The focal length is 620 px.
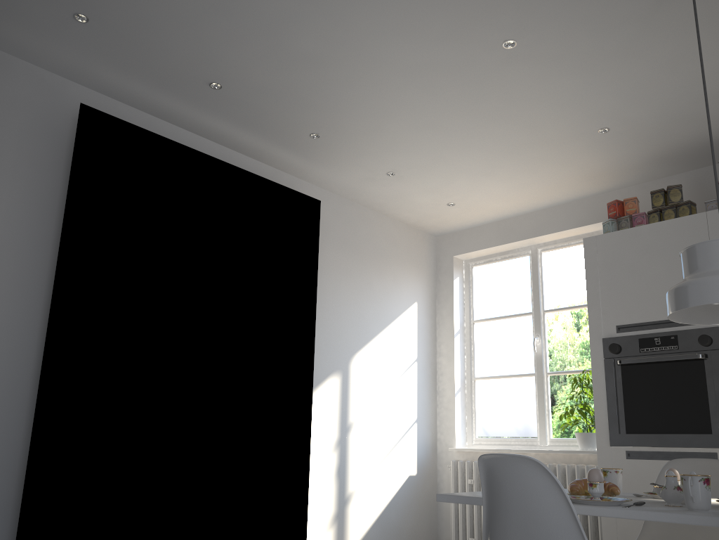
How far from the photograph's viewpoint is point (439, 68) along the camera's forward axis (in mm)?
2968

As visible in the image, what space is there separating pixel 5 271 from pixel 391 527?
2964 millimetres

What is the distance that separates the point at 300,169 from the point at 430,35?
156 centimetres

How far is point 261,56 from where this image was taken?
2910mm

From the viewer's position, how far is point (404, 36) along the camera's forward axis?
9.00 feet

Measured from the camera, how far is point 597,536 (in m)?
3.85

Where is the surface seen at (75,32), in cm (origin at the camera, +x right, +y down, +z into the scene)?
(-127, -116, 277)

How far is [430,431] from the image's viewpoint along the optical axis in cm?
485

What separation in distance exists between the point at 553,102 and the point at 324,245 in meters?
1.77

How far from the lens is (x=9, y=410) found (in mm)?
2715

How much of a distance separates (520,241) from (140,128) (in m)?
2.86

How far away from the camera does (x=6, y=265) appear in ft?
9.17

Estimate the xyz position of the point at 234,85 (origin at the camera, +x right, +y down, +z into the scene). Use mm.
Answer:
(-630, -1055, 3147)

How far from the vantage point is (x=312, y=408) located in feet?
13.1

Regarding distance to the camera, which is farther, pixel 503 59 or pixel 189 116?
pixel 189 116

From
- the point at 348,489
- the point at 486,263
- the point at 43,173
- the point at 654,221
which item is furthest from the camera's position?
the point at 486,263

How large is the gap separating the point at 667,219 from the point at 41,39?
11.1 ft

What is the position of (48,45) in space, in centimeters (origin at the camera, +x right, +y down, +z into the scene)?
(-143, -115, 287)

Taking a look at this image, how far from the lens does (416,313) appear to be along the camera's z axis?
4938mm

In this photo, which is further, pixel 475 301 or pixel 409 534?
pixel 475 301

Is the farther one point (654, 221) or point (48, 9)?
point (654, 221)

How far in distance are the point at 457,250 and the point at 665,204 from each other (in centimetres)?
181

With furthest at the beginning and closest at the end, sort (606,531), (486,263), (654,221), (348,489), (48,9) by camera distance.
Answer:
(486,263), (348,489), (654,221), (606,531), (48,9)
